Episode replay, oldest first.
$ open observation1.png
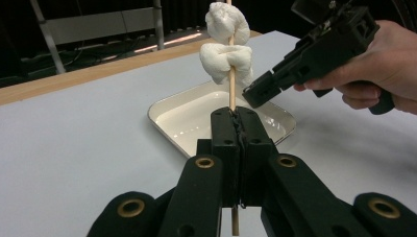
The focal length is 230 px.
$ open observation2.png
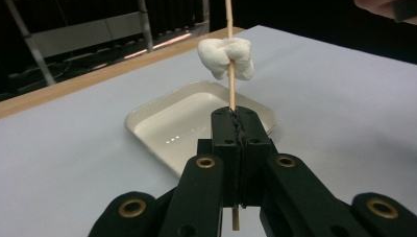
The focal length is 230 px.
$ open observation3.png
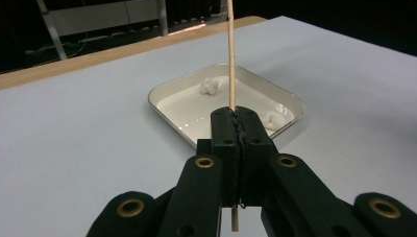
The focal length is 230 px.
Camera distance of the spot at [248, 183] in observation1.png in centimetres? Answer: Around 8.1 centimeters.
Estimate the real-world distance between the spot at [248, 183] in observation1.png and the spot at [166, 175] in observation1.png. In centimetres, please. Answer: Looks like 17.1 centimeters.
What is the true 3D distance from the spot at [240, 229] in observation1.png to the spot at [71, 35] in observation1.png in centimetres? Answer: Roughly 171.1 centimeters.
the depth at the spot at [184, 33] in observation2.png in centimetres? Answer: Its depth is about 243.9 centimeters.
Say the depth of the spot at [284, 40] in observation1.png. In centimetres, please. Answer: Close to 58.0 centimeters.
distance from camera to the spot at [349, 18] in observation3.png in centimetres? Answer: Approximately 78.9 centimeters.
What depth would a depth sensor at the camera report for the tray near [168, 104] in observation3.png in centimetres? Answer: It's roughly 29.1 centimeters from the lens.
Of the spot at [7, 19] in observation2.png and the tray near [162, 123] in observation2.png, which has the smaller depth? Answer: The tray near [162, 123] in observation2.png is nearer the lens.
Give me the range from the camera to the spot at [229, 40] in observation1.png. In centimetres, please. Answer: Looks like 17.1 centimeters.
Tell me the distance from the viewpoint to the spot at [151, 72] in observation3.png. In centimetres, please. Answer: Roughly 35.6 centimeters.
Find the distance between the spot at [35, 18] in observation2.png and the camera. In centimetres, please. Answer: 151.2 centimeters.
